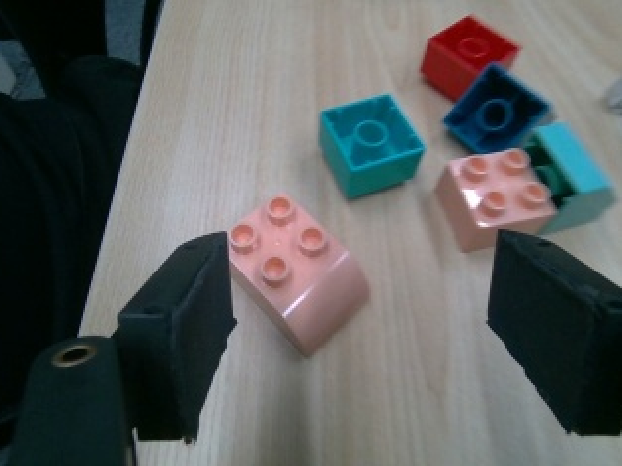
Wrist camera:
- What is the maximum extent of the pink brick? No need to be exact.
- roughly 50 mm
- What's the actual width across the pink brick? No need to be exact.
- roughly 32 mm
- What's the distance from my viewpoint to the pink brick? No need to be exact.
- roughly 140 mm
